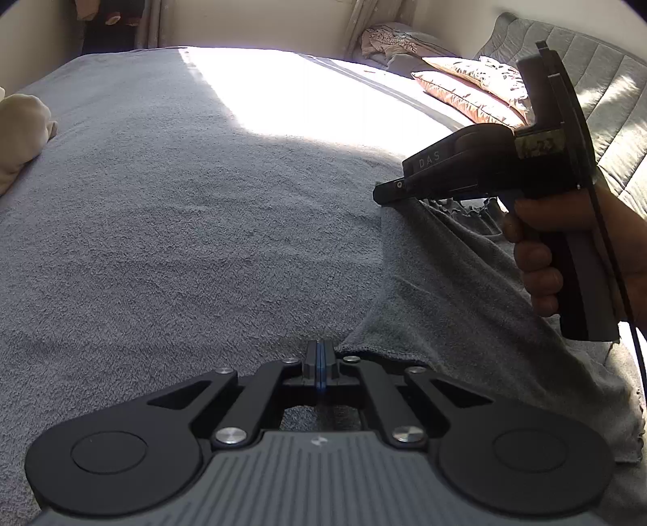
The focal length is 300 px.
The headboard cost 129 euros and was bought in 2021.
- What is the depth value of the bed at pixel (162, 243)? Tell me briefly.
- It's roughly 192 millimeters from the lens.
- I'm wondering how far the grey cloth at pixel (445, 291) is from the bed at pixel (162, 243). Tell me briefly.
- 208 millimeters
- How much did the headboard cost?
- 129 euros
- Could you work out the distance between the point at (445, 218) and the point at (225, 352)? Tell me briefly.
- approx 221 millimeters
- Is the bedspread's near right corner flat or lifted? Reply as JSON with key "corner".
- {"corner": "lifted"}
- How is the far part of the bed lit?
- Bright, overexposed sunlight
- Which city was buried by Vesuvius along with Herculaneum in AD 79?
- Pompeii
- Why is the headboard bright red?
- The headboard isn't red; it's grey.
